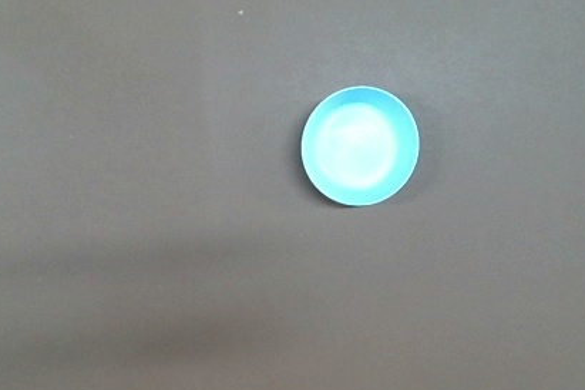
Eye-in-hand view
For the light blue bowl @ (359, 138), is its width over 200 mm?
No.
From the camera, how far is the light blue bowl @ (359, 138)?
60.1 cm.
